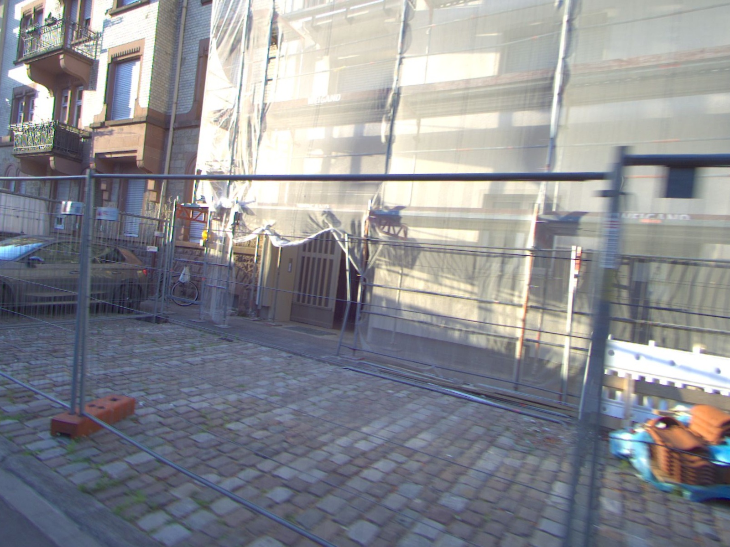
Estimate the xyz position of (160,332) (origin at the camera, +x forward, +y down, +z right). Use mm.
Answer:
(7738, 1009, -3598)

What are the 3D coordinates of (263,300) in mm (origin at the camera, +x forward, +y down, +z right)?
(10703, 629, -2448)

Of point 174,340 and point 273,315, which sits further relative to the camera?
point 273,315

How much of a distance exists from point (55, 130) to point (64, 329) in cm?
1098

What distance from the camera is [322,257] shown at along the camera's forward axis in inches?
431

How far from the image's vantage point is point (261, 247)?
11153 mm

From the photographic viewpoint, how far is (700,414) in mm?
3996

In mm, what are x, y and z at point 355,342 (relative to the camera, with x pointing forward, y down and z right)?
(9047, 1344, -205)

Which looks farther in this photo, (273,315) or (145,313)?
(273,315)

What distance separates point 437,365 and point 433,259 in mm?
2611

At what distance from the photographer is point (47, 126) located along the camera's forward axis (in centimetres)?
1495

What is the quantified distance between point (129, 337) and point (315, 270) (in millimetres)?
4780

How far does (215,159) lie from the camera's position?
32.5ft

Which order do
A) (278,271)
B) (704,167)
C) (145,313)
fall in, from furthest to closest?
(278,271) → (145,313) → (704,167)

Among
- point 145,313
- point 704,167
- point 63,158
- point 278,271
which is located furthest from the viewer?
point 63,158

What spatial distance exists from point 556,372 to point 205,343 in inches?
232

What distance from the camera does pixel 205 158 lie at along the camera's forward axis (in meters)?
10.1

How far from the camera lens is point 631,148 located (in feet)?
4.91

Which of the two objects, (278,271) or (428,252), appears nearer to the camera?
(428,252)

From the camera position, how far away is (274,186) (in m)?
10.7

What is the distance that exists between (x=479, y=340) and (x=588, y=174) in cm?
673

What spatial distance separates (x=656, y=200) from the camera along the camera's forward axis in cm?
704

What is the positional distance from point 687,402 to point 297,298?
322 inches
